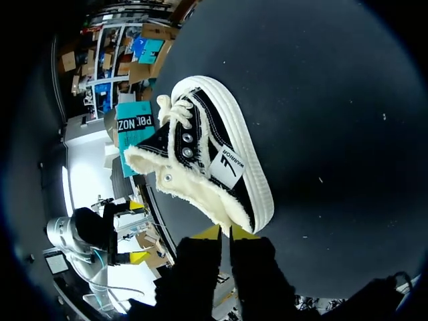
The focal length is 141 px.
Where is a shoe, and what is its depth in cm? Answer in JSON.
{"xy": [207, 161], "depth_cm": 14.1}
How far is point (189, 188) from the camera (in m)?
0.193
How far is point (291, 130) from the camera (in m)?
0.133
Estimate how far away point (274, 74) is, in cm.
12.6
